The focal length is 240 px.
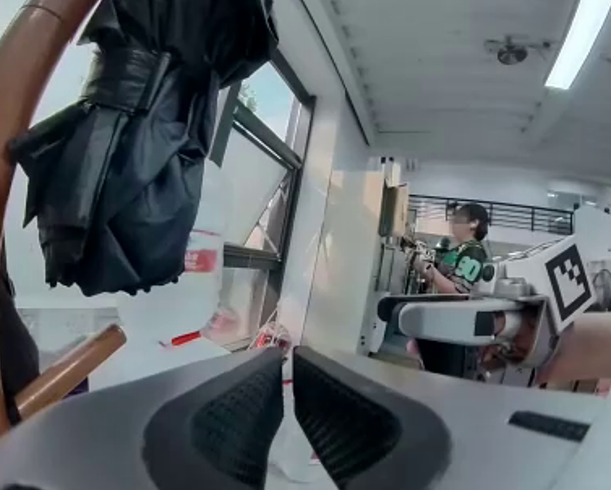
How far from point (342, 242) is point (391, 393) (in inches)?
65.96

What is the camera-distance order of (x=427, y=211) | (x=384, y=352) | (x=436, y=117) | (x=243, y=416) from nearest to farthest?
(x=243, y=416), (x=436, y=117), (x=384, y=352), (x=427, y=211)

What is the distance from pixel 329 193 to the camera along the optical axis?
179.4 cm

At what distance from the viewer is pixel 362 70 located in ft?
6.022

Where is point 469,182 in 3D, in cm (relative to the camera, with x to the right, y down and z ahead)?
(363.6, -132.7, 480.4)

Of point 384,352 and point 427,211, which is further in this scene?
point 427,211

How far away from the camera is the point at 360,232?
1.685 m

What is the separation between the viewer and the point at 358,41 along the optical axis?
4.983 ft

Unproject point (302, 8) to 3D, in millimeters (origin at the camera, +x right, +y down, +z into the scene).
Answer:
(3, -1428, 1114)

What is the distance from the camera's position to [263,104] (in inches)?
61.22

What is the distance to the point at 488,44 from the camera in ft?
3.983

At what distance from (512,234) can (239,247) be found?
6126 mm

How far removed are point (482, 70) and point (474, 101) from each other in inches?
16.40

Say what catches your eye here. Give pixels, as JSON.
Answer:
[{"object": "umbrella", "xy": [151, 124]}]

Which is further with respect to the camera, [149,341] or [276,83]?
[276,83]

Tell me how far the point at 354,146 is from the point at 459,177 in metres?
3.939

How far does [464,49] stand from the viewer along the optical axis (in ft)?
4.396

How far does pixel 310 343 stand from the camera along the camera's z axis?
1.754 meters
